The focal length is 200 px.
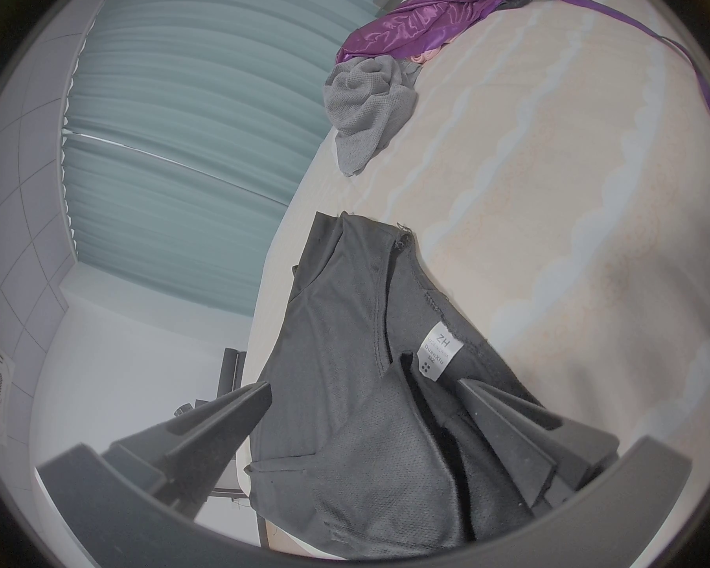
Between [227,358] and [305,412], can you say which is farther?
[227,358]

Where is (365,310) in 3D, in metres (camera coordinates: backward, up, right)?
(-0.184, -0.024, 0.010)

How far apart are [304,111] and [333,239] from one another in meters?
1.353

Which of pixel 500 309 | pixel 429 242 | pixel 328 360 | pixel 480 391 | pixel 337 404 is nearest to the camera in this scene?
pixel 480 391

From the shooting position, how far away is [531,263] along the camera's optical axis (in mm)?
79

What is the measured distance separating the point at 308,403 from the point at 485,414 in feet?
0.709

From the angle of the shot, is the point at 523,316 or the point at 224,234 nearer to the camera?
the point at 523,316

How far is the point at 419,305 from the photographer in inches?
5.08

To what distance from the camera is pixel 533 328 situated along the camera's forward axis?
0.072 m

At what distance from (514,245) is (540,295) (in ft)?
0.096

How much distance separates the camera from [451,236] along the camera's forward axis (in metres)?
0.126

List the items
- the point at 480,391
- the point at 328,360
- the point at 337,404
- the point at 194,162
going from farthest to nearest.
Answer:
the point at 194,162
the point at 328,360
the point at 337,404
the point at 480,391

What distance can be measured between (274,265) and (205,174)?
113.6 centimetres

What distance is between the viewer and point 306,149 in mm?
1251

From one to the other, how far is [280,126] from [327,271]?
1.399 m

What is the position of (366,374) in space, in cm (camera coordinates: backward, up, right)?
(-15.6, -7.3, 1.0)

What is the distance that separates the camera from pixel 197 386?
5.779ft

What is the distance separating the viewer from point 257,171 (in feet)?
4.202

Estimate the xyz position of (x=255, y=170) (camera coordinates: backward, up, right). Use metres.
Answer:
(-1.270, 0.822, -0.720)

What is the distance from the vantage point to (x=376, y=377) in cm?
14.6

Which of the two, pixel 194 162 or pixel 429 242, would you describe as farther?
pixel 194 162

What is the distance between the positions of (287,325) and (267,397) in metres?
0.282

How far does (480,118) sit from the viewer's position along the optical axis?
0.393 ft
